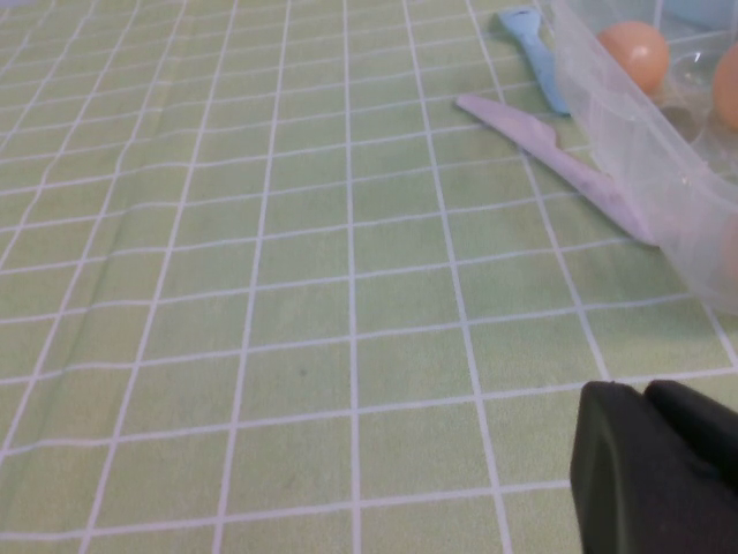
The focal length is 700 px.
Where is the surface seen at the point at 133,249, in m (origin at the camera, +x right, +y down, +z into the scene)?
(-0.128, -0.018, 0.378)

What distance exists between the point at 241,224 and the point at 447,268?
122mm

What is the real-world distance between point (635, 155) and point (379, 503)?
0.580 ft

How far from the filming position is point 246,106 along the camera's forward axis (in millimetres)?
482

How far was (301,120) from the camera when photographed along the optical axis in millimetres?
454

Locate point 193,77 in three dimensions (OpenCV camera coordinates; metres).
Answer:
(-0.133, -0.155, 0.530)

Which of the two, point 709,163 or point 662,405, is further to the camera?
point 709,163

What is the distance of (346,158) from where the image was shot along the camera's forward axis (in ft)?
1.352

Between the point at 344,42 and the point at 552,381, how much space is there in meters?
0.356

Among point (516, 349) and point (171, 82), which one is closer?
point (516, 349)

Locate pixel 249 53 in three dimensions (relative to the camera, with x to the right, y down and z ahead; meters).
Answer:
(-0.094, -0.178, 0.547)

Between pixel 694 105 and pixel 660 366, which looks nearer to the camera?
pixel 660 366

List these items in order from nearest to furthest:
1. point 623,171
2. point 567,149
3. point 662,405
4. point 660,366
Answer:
point 662,405
point 660,366
point 623,171
point 567,149

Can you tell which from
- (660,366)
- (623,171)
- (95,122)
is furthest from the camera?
(95,122)

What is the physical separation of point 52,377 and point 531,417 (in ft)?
0.686

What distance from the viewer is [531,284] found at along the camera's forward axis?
31.0cm

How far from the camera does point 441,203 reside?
364 millimetres

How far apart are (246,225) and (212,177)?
0.195 feet

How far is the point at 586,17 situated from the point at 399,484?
28.9 centimetres

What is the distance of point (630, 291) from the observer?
29.7 centimetres

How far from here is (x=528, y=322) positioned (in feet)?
0.962

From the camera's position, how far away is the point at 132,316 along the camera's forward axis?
1.107ft

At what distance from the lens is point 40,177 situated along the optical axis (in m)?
0.454
